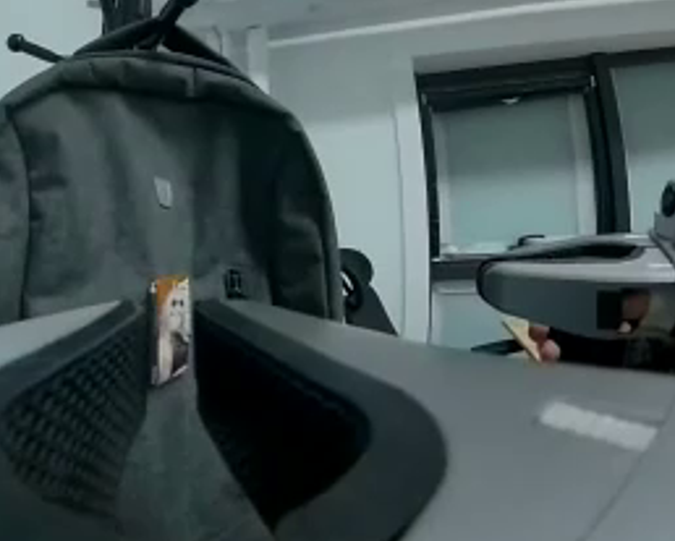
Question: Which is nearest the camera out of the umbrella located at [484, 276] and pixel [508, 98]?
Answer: No umbrella visible

Question: Camera distance of pixel [456, 179] in m?
Answer: Approximately 1.93 m

Question: Which is farther away in this picture, pixel [459, 82] or pixel [432, 6]?
Answer: Pixel [459, 82]

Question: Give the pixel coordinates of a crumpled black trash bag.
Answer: Not in the image

